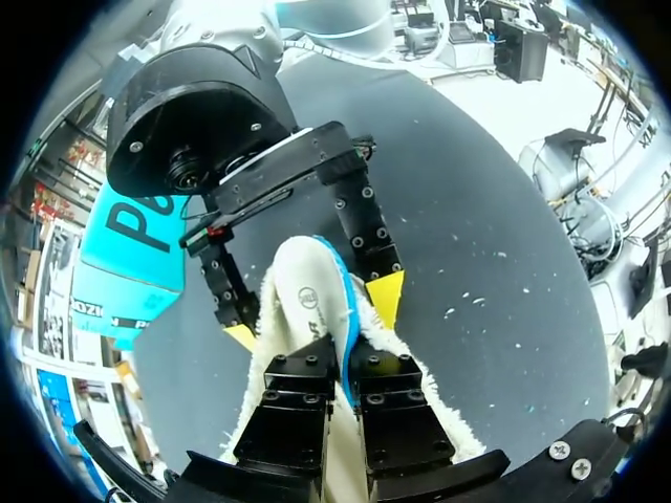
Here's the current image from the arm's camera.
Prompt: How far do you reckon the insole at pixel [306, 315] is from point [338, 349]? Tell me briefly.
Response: Somewhere around 0.029 m.

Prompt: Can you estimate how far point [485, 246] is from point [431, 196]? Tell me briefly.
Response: Looks like 0.056 m.

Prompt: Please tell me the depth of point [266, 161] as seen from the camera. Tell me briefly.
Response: Approximately 0.093 m.

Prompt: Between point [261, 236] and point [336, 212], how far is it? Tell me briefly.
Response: Estimated: 0.077 m.

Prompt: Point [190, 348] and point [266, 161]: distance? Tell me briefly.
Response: Best guess: 0.237 m.

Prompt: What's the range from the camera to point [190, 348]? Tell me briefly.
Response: 0.202 m or so.

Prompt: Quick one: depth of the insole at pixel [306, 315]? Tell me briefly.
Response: Around 0.119 m.

